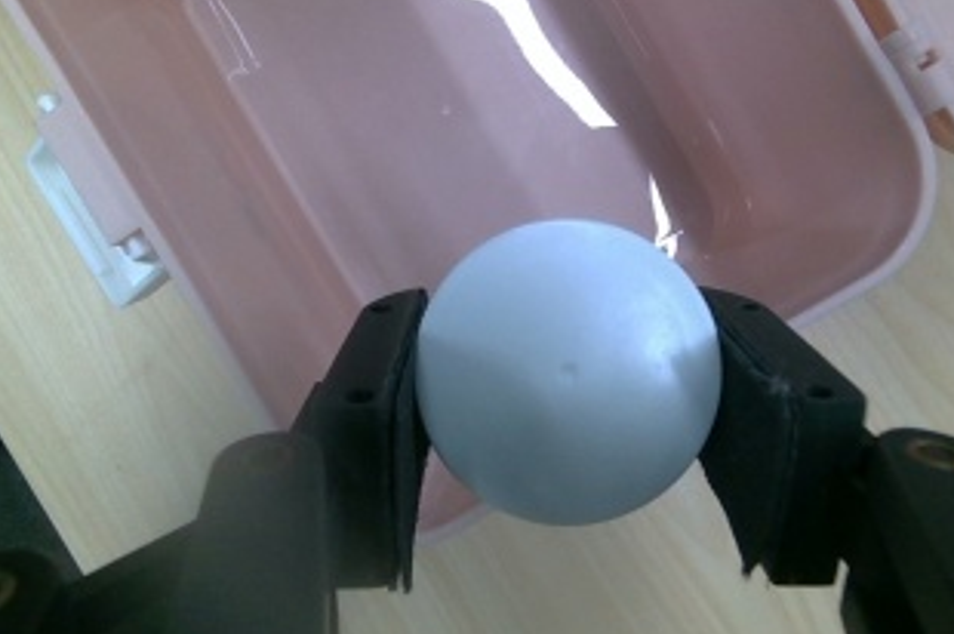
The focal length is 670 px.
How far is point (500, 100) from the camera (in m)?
0.266
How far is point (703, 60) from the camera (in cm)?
25.3
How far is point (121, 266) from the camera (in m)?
0.168
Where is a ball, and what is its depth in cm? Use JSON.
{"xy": [567, 343], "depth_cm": 8.4}
